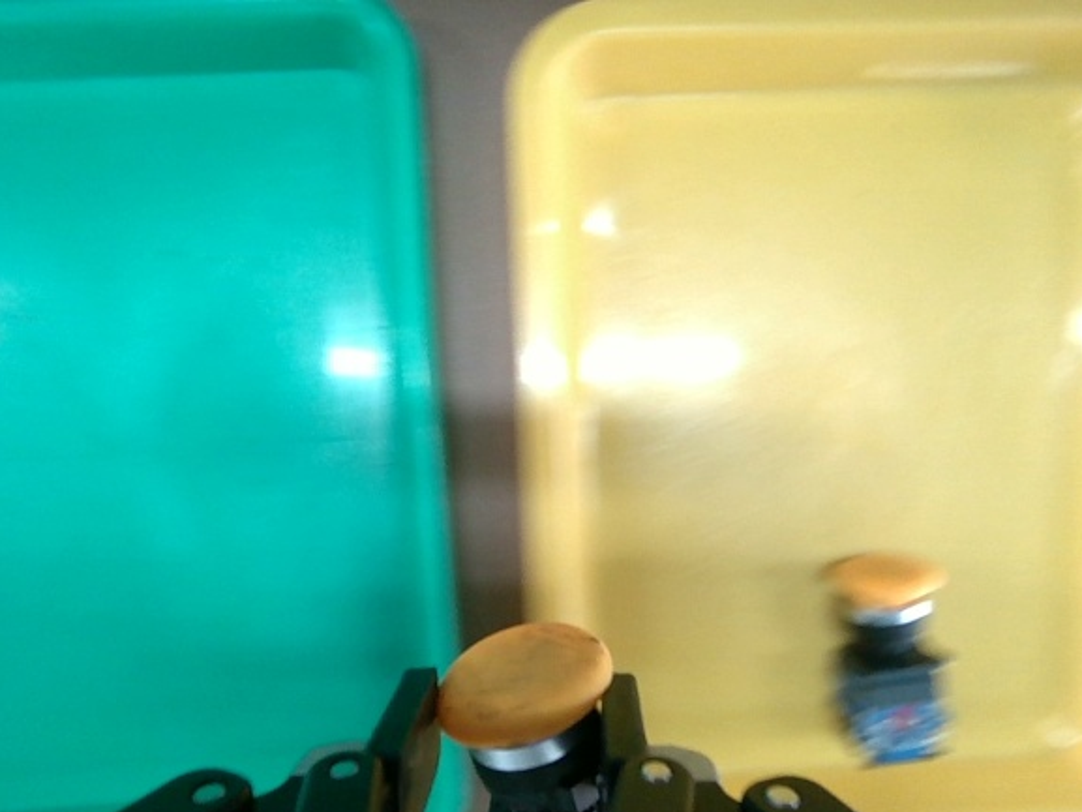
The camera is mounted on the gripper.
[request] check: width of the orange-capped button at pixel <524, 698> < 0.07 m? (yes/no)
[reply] Yes
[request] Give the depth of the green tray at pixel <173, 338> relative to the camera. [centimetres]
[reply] The green tray at pixel <173, 338> has a depth from the camera of 28.9 cm.
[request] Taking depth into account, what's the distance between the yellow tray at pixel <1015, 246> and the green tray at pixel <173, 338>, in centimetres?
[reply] The vector from the yellow tray at pixel <1015, 246> to the green tray at pixel <173, 338> has a length of 34.5 cm.
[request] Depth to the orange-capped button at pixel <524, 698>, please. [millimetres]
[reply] From where the picture was taken, the orange-capped button at pixel <524, 698> is about 150 mm away.
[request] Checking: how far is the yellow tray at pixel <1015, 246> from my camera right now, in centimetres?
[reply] Looking through the camera, the yellow tray at pixel <1015, 246> is about 29.6 cm away.
